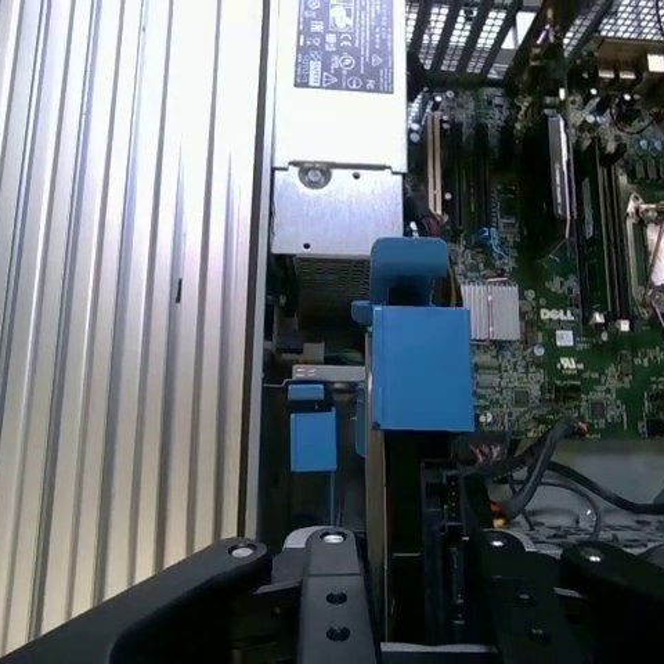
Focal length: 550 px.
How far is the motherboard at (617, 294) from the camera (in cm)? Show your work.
Real span: about 27.9 cm
Endpoints: (574, 96), (648, 437)
Apparent span = sqrt((648 - 574)^2 + (437 - 96)^2) = 349 px
Distance from the camera = focal length * real span / apparent span = 550 * 27.9 / 349 = 44.0 cm
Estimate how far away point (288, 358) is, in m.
0.275
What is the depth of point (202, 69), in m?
0.440
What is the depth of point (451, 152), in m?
0.427
